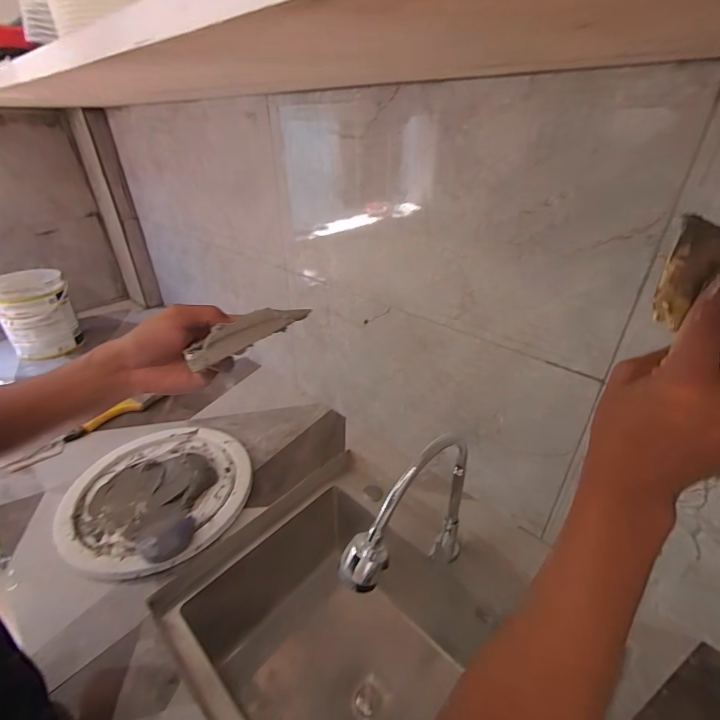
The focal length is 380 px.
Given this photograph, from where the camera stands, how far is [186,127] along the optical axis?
841 millimetres

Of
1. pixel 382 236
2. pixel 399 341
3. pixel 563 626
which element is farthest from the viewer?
pixel 399 341

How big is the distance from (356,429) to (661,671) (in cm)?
55.9

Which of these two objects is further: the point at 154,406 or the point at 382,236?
the point at 154,406

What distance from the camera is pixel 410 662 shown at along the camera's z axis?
25.15 inches

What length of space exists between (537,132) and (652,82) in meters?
0.10

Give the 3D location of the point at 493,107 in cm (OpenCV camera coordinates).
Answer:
(14.2, -27.0, 40.8)

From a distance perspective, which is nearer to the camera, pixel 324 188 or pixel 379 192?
pixel 379 192

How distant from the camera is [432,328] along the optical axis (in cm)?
59.3

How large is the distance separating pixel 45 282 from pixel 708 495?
1383mm

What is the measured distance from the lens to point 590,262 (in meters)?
0.41

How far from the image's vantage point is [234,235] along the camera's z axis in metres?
0.89

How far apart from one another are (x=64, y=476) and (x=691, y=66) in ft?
3.25

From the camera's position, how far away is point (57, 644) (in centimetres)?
46.8

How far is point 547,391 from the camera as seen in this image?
498 millimetres

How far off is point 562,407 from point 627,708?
0.34 metres

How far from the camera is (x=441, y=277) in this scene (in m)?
0.54

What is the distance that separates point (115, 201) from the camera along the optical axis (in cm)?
119.9

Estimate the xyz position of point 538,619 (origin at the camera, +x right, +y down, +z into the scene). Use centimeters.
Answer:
(11.9, 17.2, 25.4)

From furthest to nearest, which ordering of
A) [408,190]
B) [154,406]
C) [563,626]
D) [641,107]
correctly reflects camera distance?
1. [154,406]
2. [408,190]
3. [641,107]
4. [563,626]

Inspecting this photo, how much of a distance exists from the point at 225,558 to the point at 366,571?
0.29 meters

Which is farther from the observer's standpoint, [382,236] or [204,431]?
[204,431]

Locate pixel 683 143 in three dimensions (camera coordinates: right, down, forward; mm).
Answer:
(275, -184, 325)
